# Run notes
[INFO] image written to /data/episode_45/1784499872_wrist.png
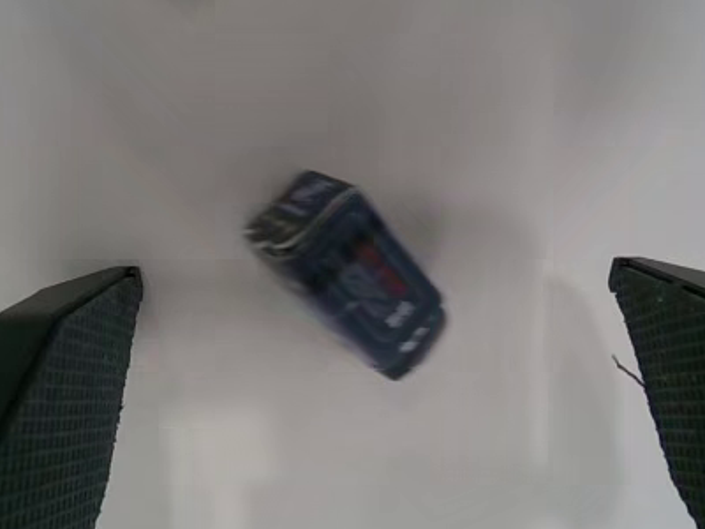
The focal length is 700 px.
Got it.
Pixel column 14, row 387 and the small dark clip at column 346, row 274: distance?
2.0 inches
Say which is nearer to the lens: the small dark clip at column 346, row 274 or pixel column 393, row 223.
the small dark clip at column 346, row 274
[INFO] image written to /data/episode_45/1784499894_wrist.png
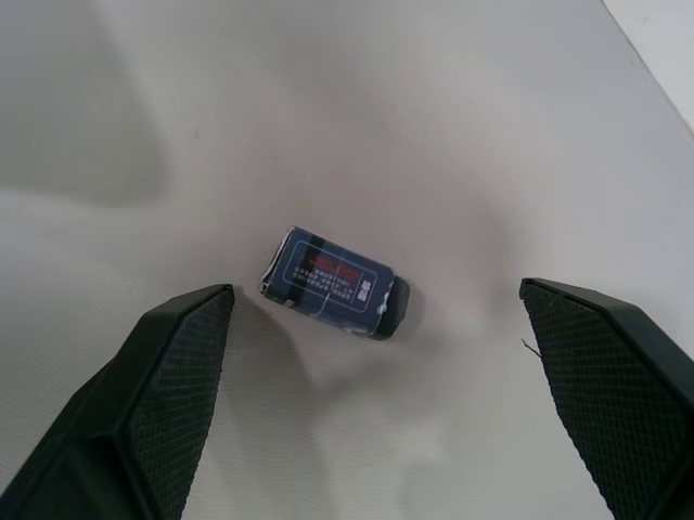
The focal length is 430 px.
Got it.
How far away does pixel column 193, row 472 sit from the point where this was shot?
3.0 inches
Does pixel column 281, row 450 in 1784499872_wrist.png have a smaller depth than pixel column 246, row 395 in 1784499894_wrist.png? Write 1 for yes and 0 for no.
0
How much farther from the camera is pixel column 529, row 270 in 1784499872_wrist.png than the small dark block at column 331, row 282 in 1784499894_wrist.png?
1.5 inches
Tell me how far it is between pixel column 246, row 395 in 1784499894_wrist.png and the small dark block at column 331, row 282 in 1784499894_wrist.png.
1.4 inches
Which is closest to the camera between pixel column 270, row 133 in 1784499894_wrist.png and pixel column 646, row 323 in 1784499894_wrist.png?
pixel column 646, row 323 in 1784499894_wrist.png
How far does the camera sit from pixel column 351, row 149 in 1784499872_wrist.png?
4.7 inches
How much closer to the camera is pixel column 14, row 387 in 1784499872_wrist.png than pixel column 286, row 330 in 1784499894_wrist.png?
1.7 inches
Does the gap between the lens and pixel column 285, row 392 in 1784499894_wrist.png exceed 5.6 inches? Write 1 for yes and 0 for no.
0
